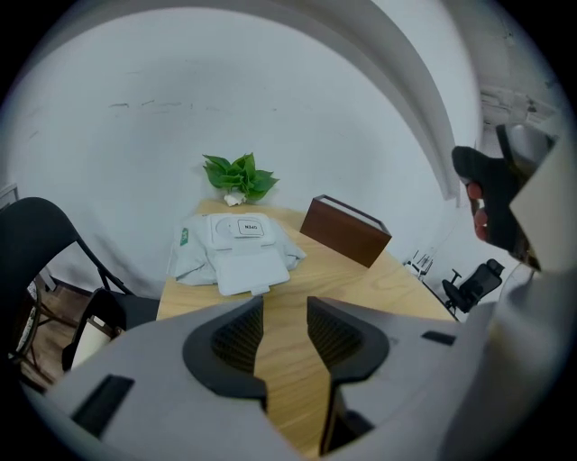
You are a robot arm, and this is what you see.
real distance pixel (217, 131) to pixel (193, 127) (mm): 69
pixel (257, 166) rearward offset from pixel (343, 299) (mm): 179
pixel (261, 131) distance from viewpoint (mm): 334
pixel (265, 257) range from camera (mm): 181
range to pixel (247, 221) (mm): 206
